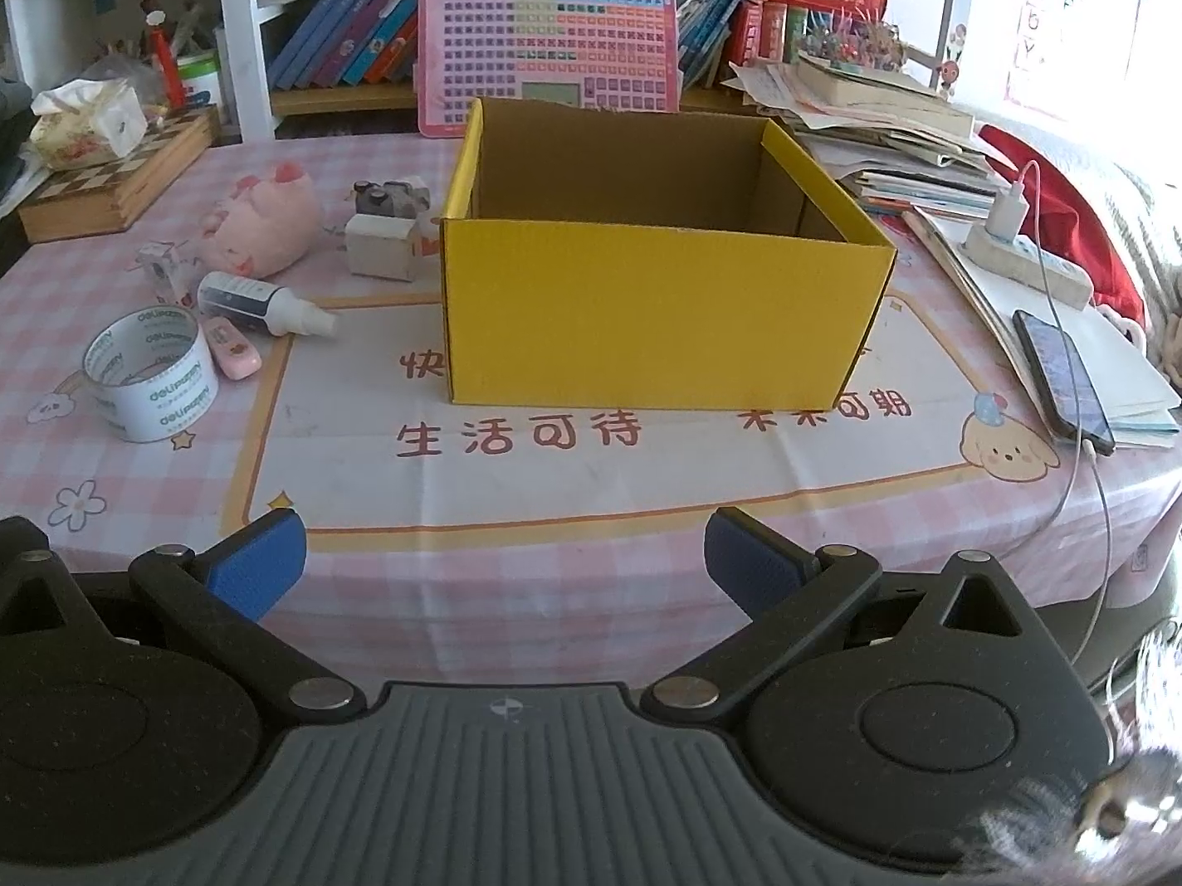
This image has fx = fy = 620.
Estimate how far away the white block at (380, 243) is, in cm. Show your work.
Physical span ≈ 4.5 cm
Opposite edges: (377, 276), (384, 217)
Apparent span = √((384 - 377)² + (276 - 217)²) = 59 px
Depth = focal length × physical span / apparent span = 620 × 4.5 / 59 = 47.3 cm
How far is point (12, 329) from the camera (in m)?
0.422
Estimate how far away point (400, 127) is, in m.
0.780
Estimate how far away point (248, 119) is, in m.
0.711
